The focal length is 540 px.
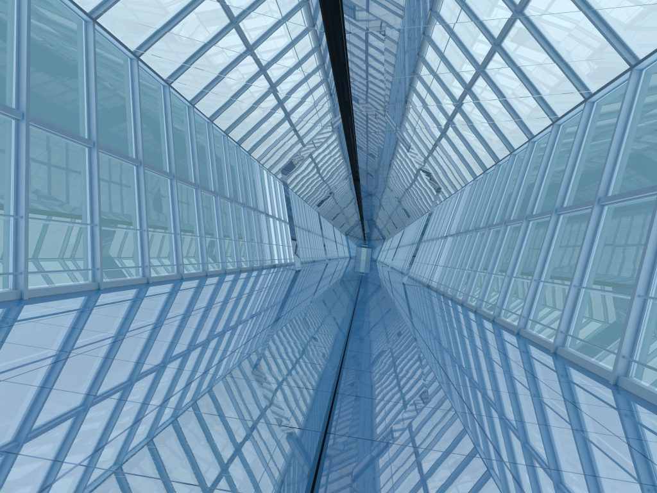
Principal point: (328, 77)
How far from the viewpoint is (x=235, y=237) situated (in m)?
18.3

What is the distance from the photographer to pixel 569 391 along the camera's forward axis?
519 centimetres

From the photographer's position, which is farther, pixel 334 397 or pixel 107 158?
pixel 107 158

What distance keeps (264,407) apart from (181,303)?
4950 millimetres

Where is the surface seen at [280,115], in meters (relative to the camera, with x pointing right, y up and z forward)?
(-1.12, -0.90, 12.78)

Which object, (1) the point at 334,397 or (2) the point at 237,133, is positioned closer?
(1) the point at 334,397

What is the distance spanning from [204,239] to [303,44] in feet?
29.3

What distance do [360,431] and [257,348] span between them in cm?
235

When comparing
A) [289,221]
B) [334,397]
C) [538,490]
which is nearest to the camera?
[538,490]

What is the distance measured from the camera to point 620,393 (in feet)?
17.7

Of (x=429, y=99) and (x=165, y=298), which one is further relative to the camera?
(x=429, y=99)

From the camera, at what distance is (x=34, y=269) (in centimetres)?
3320

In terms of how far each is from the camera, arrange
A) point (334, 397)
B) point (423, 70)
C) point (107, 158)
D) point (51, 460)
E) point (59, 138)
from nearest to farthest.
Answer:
point (51, 460), point (334, 397), point (423, 70), point (107, 158), point (59, 138)

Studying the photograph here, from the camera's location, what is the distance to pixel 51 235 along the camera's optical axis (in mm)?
33297

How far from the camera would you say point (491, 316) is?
1190 cm

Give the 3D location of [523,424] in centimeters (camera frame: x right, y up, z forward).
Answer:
(138, -246, 385)

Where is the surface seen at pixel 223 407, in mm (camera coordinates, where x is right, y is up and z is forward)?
(-652, -2054, 3375)

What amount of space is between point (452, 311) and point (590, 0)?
349 inches

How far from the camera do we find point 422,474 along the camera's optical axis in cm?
271

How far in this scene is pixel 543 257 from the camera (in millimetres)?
10034

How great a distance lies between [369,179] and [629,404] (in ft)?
49.3

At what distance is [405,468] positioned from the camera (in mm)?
2762

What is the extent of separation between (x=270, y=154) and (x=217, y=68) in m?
10.9
